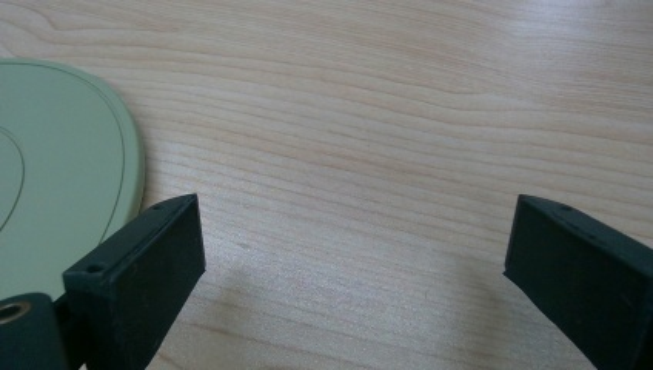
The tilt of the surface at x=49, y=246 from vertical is 87°.
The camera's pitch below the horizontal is 60°.
